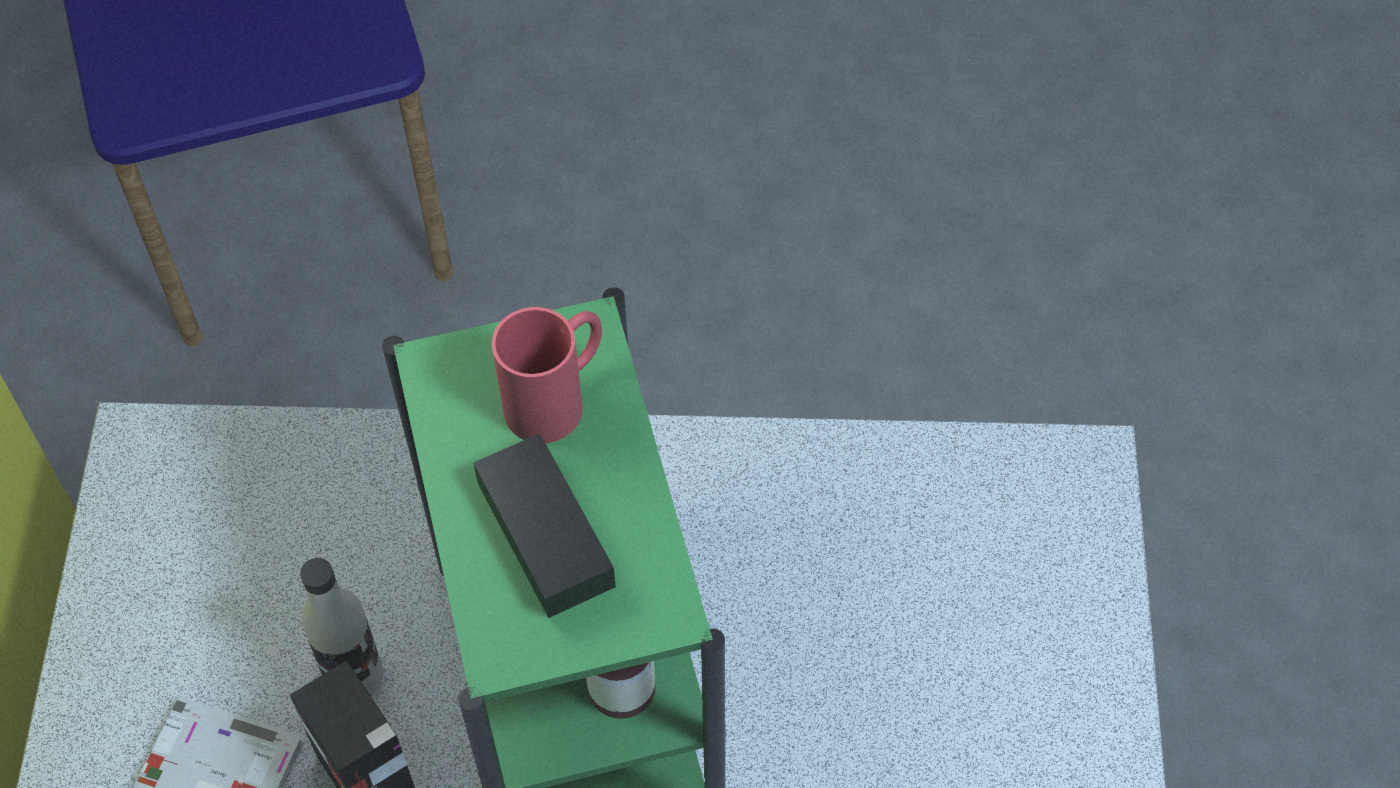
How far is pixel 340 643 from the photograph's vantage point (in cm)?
201.9

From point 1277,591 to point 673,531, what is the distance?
139.0 centimetres

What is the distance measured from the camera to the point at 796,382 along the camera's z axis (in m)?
3.047

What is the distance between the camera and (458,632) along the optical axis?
5.567ft

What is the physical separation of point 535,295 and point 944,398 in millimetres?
625

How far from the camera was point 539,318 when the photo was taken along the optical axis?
174.2 cm

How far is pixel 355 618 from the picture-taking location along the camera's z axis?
2018 mm

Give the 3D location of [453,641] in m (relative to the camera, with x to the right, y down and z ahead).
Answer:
(-0.254, 0.255, 2.167)

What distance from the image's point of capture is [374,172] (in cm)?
325.6

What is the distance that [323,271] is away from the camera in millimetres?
3159

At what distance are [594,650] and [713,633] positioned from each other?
0.097 meters

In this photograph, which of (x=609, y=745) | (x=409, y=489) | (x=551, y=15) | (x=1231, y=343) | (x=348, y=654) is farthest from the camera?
(x=551, y=15)

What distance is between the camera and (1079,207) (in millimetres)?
3206

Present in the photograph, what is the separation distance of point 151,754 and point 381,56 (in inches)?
41.95

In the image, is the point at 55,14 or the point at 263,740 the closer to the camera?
the point at 263,740

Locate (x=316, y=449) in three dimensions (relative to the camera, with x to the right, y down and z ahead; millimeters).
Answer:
(-417, 60, 2289)

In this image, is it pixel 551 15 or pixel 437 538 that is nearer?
pixel 437 538
